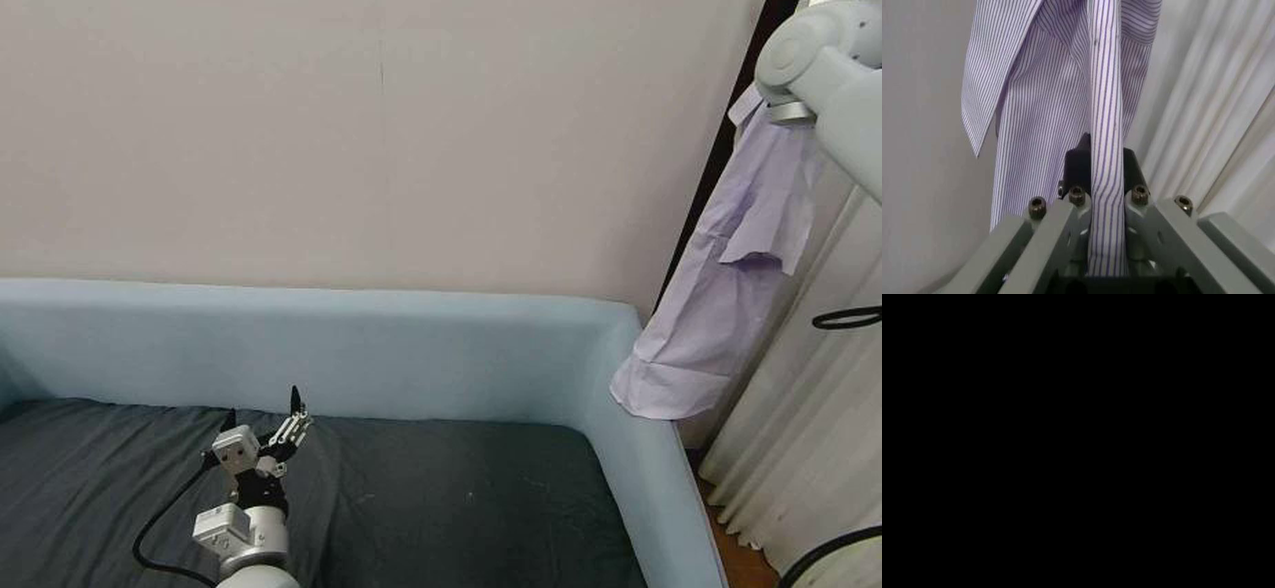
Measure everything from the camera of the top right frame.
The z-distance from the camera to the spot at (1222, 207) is 48 cm.
